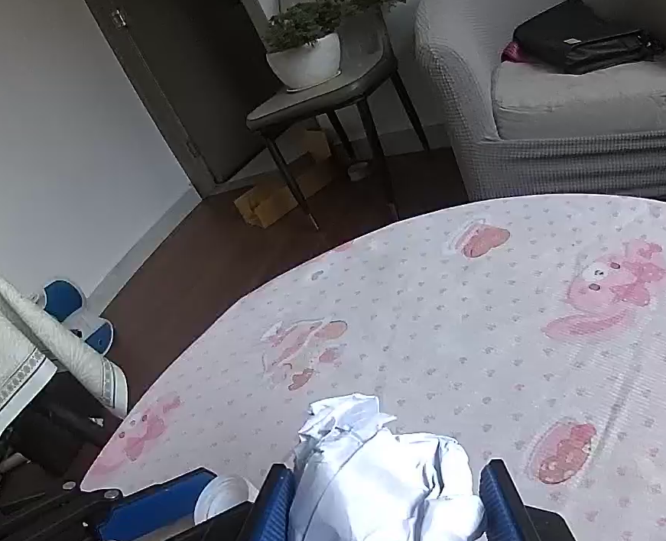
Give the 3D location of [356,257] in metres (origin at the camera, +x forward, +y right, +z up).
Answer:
(0.306, 0.015, 0.008)

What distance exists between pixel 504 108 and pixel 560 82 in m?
0.147

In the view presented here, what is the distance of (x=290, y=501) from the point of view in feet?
0.331

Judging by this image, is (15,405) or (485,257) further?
(15,405)

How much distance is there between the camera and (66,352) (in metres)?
0.625

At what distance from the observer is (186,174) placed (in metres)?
2.372

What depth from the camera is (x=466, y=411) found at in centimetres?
18.2

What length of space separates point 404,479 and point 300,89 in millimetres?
1380

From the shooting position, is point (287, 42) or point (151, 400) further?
point (287, 42)

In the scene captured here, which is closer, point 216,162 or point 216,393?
point 216,393

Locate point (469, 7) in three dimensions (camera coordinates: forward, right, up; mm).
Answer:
(950, 294, 634)

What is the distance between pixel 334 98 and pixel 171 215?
1.371 metres

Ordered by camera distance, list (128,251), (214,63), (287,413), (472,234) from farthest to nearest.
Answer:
(214,63), (128,251), (472,234), (287,413)

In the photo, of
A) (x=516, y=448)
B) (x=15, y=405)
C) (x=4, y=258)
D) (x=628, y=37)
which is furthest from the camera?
(x=4, y=258)

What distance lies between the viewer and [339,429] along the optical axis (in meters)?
0.108

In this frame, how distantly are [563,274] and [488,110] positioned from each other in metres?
0.722

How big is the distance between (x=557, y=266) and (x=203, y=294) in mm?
1451

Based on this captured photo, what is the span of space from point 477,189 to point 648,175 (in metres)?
0.368

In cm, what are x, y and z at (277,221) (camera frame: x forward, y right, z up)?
(172.9, -20.6, 18.2)

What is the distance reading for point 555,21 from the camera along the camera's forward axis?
3.189ft

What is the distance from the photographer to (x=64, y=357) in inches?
24.61

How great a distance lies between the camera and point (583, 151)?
2.616ft

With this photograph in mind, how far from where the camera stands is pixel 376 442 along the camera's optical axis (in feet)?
0.342
